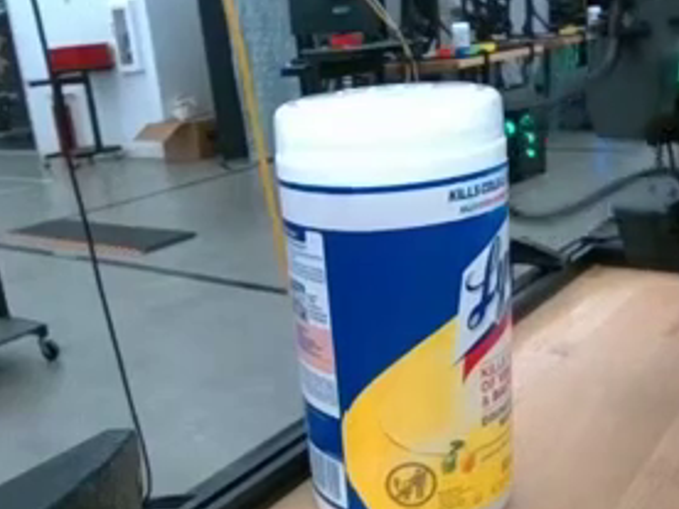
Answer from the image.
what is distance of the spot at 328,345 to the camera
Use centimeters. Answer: 34.5
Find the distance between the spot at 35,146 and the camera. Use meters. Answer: 5.260
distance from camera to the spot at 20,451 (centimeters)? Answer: 193.8
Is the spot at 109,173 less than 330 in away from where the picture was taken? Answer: Yes.
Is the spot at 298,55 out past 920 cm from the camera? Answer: No.
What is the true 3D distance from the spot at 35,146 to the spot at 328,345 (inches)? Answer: 210.7
